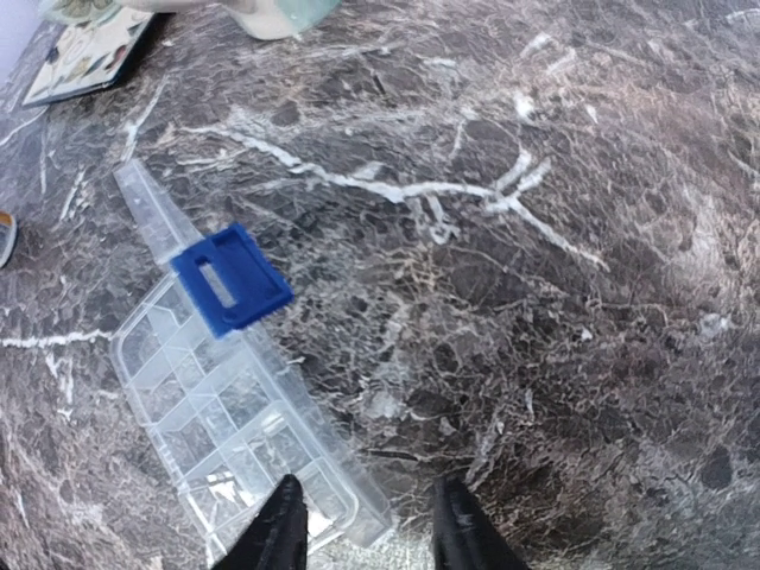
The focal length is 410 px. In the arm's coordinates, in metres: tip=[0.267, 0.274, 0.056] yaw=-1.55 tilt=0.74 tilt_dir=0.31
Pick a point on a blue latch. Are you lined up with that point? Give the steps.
Blue latch: pixel (232, 279)
Where the gripper would land if lowered straight down: (404, 462)
Gap right in the image ~ -0.026 m
Gap up in the image ~ 0.051 m
Image right, in the arm's axes = (cos(yaw), sin(yaw)) = (cos(-1.55), sin(-1.55)) = (0.021, -1.000)
Image up, in the arm's axes = (-sin(yaw), cos(yaw)) = (1.000, 0.021)
Move = gap right * image right + gap up * image up = -0.026 * (0.021, -1.000) + 0.051 * (1.000, 0.021) = (0.050, 0.027) m
Target = tip + move = (0.267, 0.274) + (0.050, 0.027) = (0.317, 0.301) m
Distance to move = sqrt(0.050**2 + 0.027**2) = 0.057 m
Lined up (within 0.02 m)? 0.057 >= 0.02, so no
